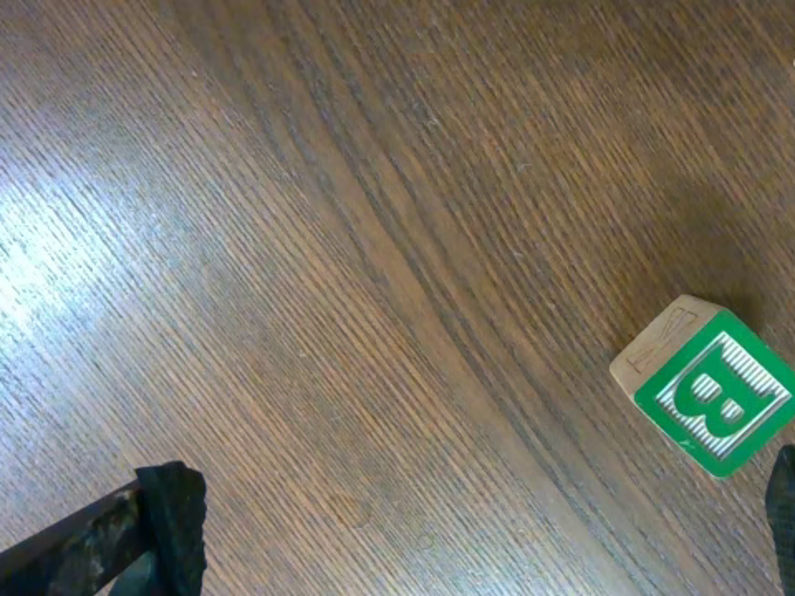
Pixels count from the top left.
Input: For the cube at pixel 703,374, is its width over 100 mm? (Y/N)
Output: N
